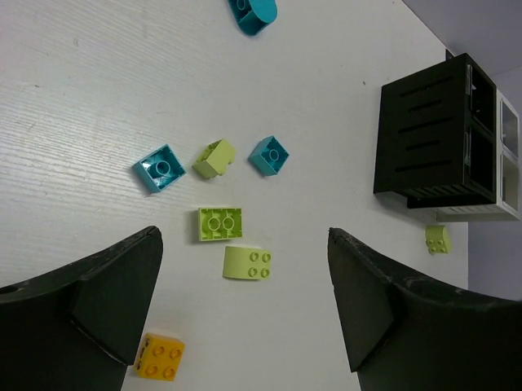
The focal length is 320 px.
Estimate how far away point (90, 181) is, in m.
0.269
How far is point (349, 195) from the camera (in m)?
0.466
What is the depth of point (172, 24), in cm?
32.4
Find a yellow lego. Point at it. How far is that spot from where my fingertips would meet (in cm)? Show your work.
Where the fingertips would meet: at (243, 234), depth ≈ 14.9 cm
Yellow lego: at (437, 235), depth ≈ 56.6 cm
Ahead = object depth − fingertip depth = 56.6 − 14.9 = 41.7 cm
Right of the fingertips ≈ 33.1 cm
Down from the fingertips ≈ 5.0 cm
Total distance = √(ahead² + right² + down²) = √(41.7² + 33.1² + 5.0²) = 53.5 cm
